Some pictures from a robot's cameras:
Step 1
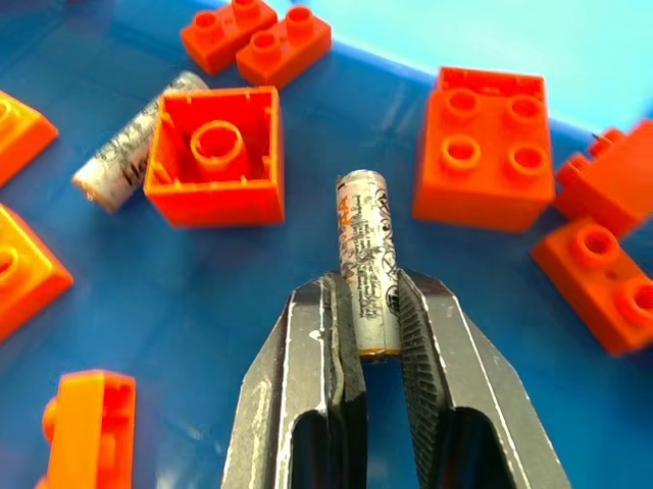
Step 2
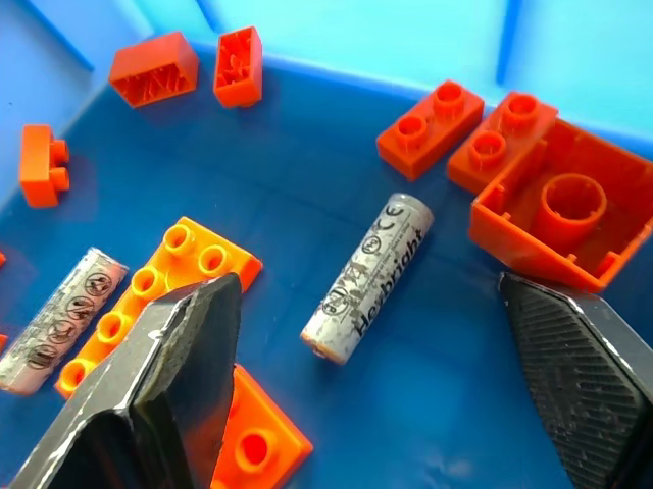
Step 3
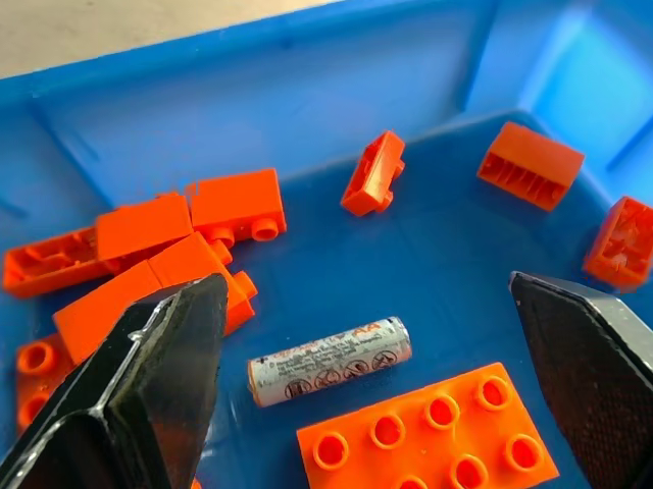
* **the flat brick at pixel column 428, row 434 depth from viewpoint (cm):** 10.4
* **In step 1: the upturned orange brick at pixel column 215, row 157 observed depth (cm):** 11.3
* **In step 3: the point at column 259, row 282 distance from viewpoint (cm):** 14.0
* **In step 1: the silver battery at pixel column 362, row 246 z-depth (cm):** 9.8
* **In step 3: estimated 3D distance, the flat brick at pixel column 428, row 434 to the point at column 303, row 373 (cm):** 3.7
